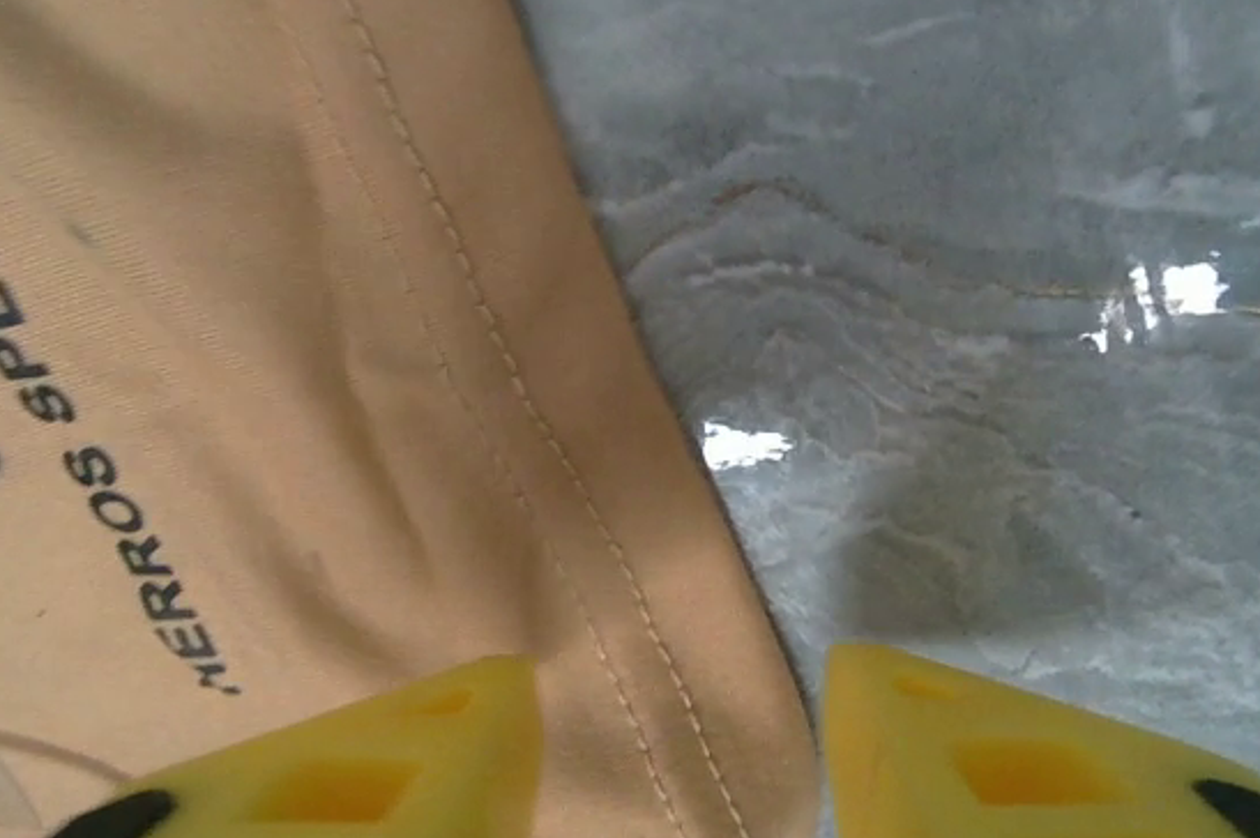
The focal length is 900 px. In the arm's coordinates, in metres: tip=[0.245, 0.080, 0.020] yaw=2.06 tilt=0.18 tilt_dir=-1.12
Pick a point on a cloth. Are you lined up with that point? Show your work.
Cloth: at (307, 429)
Where the gripper would land: (692, 638)
Gap right in the image ≈ -0.041 m
Gap up in the image ≈ 0.025 m
Image right, in the arm's axes = (cos(yaw), sin(yaw)) = (cos(2.06), sin(2.06)) = (-0.470, 0.883)
Image up, in the arm's axes = (-sin(yaw), cos(yaw)) = (-0.883, -0.470)
Move = gap right · image right + gap up · image up = -0.041 · (-0.470, 0.883) + 0.025 · (-0.883, -0.470) = (-0.003, -0.048) m
Goal = tip + move = (0.245, 0.080) + (-0.003, -0.048) = (0.242, 0.032) m
Length of the move = √((-0.003)² + (-0.048)²) = 0.048 m
Lined up (within 0.02 m)? 0.048 ≥ 0.02, so no
